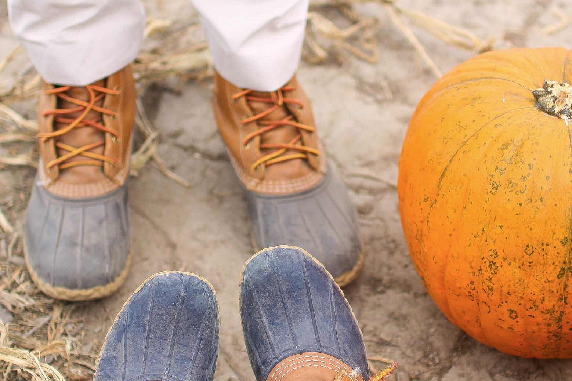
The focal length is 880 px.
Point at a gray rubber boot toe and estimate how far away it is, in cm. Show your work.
Pixel: (78, 243)
Edges: (38, 175), (99, 297)
Size in the image = √((99 - 38)² + (297 - 175)²) = 136 px
Physical size ≈ 13.6 cm
Depth = focal length × physical size / size in the image = 880 × 13.6 / 136 = 88.0 cm
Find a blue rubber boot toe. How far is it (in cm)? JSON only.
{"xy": [161, 340], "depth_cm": 76.9}
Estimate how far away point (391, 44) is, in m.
1.236
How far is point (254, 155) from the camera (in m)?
0.928
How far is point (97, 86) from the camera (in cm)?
91.7
